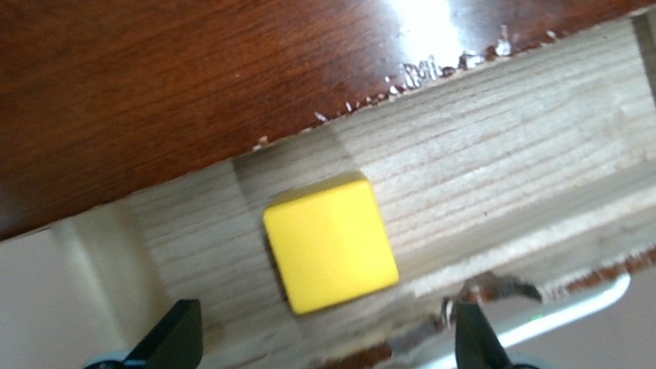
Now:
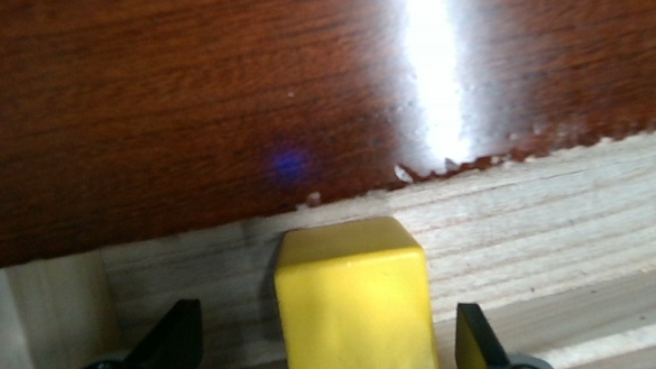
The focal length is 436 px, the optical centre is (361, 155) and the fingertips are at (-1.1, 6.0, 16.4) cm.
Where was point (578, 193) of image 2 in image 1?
[509, 129]
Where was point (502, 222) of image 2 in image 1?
[450, 162]
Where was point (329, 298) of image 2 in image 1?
[304, 226]
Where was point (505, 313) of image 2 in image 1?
[463, 235]
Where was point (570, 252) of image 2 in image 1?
[512, 179]
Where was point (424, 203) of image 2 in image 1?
[383, 156]
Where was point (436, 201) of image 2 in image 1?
[392, 153]
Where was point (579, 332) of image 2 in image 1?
[515, 233]
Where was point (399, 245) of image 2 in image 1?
[352, 180]
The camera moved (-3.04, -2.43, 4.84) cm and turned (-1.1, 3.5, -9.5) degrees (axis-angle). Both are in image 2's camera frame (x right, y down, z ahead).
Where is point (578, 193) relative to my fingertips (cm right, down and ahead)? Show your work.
Match in image 1: (509, 129)
Lens distortion: small
Corrected for the turn = (509, 129) rotated by (1.1, -3.5, 9.5) degrees = (483, 143)
Shift in x = 483 - 578 = -95 px
Pixels from centre = 483 - 361 = 122 px
Depth = (focal length × move right - pixels from centre × move ahead) / shift = (436 × (-3.04) - 122 × 4.84) / (-95) = (-1325.44 - 590.48) / (-95) = -1915.92 / (-95) = 20.2 cm
Right of the camera = (x - centre x) × depth / focal length = (578 - 361) × 20.2 / 436 = 10.1 cm
Down from the camera = (y - centre y) × depth / focal length = (193 - 155) × 20.2 / 436 = 1.8 cm
From the fingertips = (right, down, depth) - fingertips = (10.1, 1.8, 20.2) - (-1.1, 6.0, 16.4) = (11.2, -4.2, 3.8) cm
Between the fingers? no
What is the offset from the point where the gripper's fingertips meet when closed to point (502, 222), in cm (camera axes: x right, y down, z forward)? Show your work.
Match in image 1: (450, 162)
Lens distortion: small
Corrected for the turn = (450, 162) rotated by (1.1, -3.5, 9.5) degrees = (421, 166)
Shift in x = 421 - 502 = -81 px
Pixels from centre = 421 - 361 = 60 px
Depth = (focal length × move right - pixels from centre × move ahead) / shift = (436 × (-3.04) - 60 × 4.84) / (-81) = (-1325.44 - 290.4) / (-81) = -1615.84 / (-81) = 19.9 cm
Right of the camera = (x - centre x) × depth / focal length = (502 - 361) × 19.9 / 436 = 6.4 cm
Down from the camera = (y - centre y) × depth / focal length = (222 - 155) × 19.9 / 436 = 3.1 cm
From the fingertips = (right, down, depth) - fingertips = (6.4, 3.1, 19.9) - (-1.1, 6.0, 16.4) = (7.5, -2.9, 3.5) cm
Between the fingers? no
